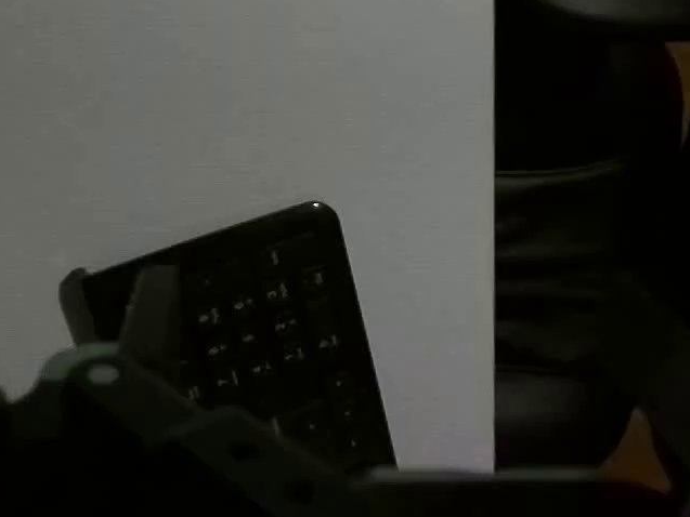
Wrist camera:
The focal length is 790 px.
What's the depth to the point at 377,425? In centimetres, please.
The point at 377,425 sits 47.0 cm from the camera.

Which is at less depth: the point at 489,431 or the point at 272,159?
Looking at the point at 489,431 and the point at 272,159, the camera sits closer to the point at 272,159.

For this image, determine the depth of the point at 366,416. In centimetres, please.
Along the camera's viewing axis, the point at 366,416 is 46.6 cm out.

What's the distance from my viewpoint to the point at 491,384? In centimetres, please.
The photo places the point at 491,384 at a depth of 49.9 cm.

Can you tell if the point at 231,75 is more than 20 cm away from the camera? True or false?
true

Please compute the straight-line distance between the point at 366,416 and the point at 489,431. In centimetres, please.
The vector from the point at 366,416 to the point at 489,431 has a length of 8.9 cm.

